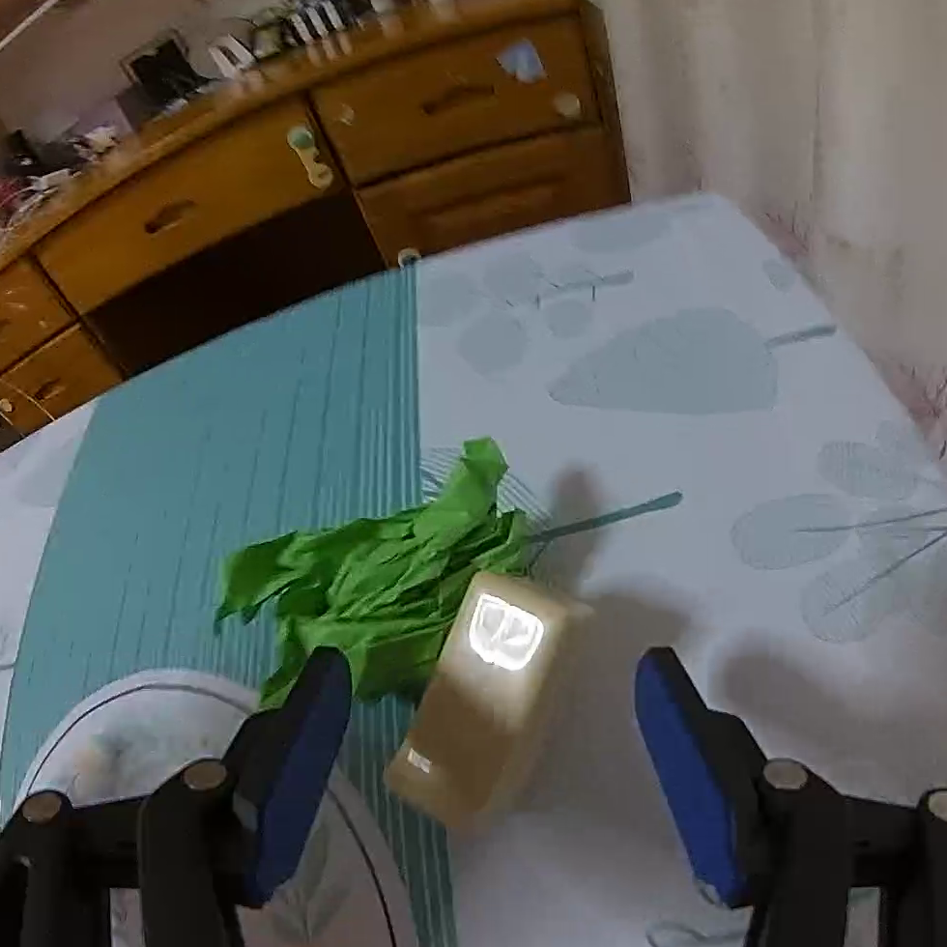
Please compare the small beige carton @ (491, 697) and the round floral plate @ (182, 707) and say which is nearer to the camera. the small beige carton
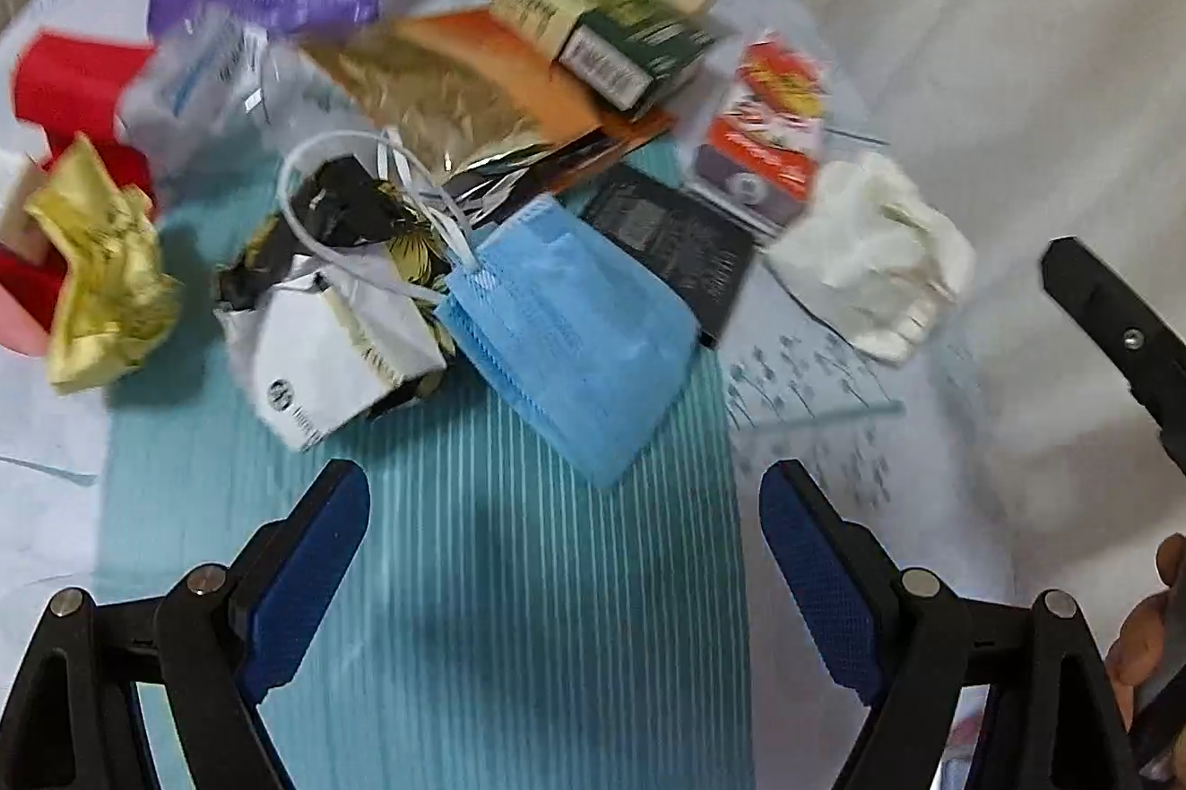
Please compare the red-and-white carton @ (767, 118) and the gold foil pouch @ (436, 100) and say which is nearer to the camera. the gold foil pouch
